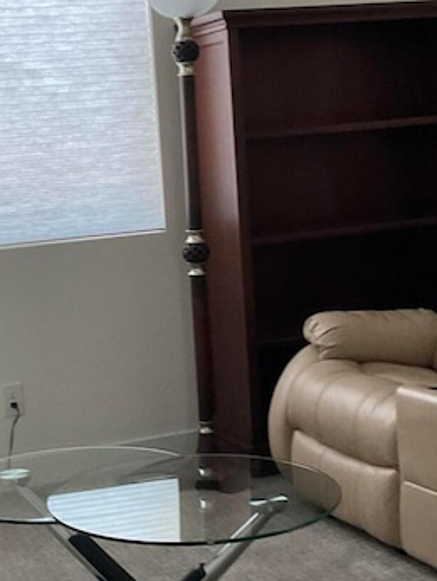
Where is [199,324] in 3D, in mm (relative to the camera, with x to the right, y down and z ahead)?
(-70, 123, 4081)

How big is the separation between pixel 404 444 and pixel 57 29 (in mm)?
1919

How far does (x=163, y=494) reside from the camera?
2.67 metres

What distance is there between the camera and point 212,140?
4.02m

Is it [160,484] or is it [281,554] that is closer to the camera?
[160,484]

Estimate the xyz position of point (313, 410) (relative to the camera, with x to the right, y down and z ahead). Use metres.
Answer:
(0.29, 0.37, 3.53)

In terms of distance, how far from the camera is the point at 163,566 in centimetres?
320

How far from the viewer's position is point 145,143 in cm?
420

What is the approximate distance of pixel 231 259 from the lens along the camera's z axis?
13.0ft

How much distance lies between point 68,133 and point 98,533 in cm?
201

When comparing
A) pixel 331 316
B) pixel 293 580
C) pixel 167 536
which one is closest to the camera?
pixel 167 536

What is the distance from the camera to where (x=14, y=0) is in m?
3.94

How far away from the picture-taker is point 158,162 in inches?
166

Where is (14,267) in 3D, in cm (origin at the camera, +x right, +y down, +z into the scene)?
(-71, -8, 398)

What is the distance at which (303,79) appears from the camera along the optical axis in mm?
4249

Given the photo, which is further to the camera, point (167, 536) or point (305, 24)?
point (305, 24)

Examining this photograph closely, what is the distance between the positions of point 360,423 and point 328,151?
1.37 m

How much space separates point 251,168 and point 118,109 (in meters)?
0.53

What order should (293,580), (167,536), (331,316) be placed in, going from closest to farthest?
(167,536)
(293,580)
(331,316)

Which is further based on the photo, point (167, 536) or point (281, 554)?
point (281, 554)

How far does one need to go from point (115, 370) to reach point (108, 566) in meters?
1.48

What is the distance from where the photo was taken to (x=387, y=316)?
3842 millimetres

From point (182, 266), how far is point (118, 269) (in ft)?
0.83
